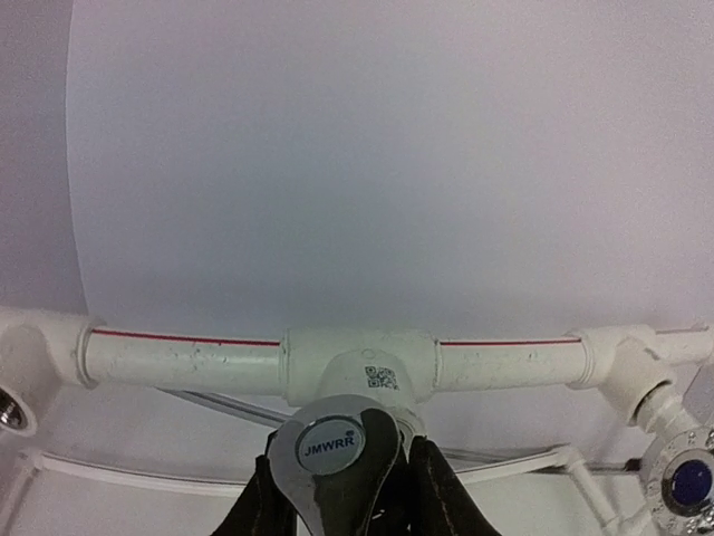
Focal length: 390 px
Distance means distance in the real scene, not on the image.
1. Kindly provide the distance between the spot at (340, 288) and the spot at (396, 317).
They're about 8.9 centimetres apart.
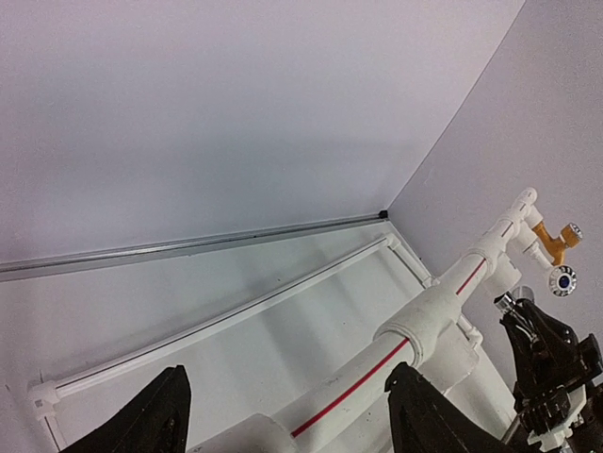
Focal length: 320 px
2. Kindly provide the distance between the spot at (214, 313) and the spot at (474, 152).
They're about 75.4 centimetres apart.
